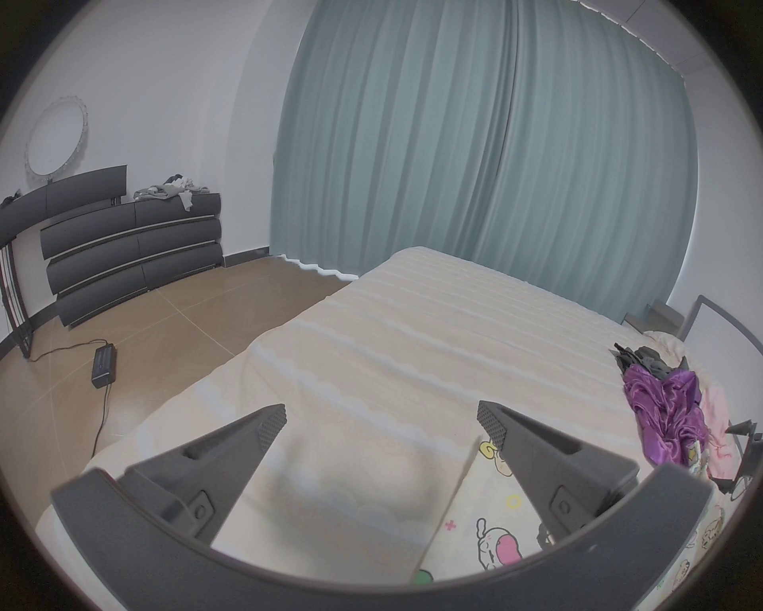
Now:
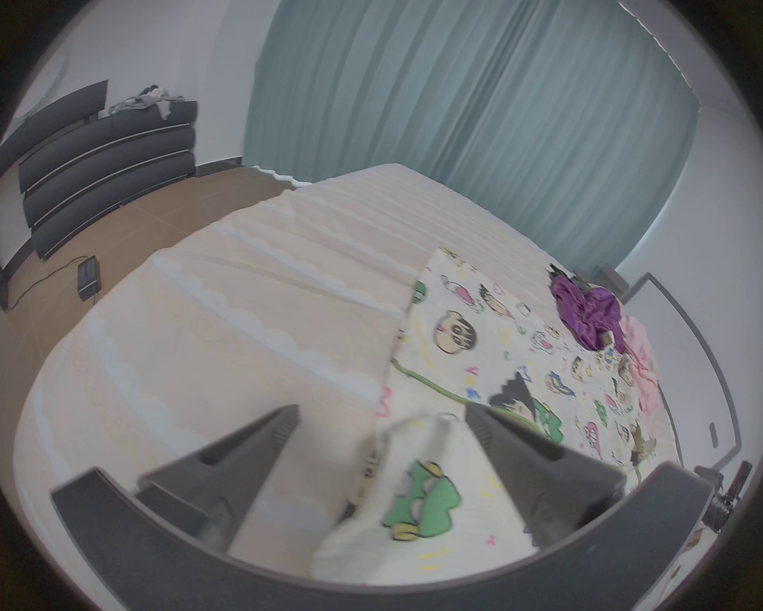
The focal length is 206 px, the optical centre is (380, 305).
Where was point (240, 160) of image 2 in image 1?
[267, 250]
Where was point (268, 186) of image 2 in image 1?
[295, 275]
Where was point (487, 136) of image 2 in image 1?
[508, 197]
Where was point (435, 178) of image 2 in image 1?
[461, 253]
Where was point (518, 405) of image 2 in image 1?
out of view
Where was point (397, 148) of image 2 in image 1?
[417, 227]
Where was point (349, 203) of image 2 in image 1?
[338, 361]
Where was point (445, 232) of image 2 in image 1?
[488, 370]
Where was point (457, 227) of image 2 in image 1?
[502, 346]
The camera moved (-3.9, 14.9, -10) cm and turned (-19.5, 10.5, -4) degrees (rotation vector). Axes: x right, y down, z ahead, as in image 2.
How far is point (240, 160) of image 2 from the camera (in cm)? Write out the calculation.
In image 1: (267, 250)
Lens distortion: too large to triangulate
Depth by eye ≈ 132.3 cm
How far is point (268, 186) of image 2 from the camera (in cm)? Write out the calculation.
In image 1: (295, 275)
Lens distortion: too large to triangulate
Depth by eye ≈ 126.7 cm
